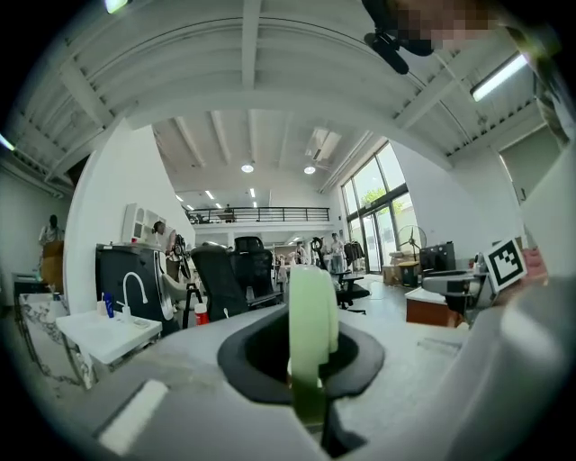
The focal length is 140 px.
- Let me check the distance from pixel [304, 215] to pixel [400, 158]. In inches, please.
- 189.4 inches
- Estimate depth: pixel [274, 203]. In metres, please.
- 6.765 metres
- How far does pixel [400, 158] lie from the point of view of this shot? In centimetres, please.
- 280.2 centimetres
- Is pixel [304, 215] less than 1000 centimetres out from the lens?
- yes
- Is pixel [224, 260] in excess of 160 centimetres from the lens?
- no
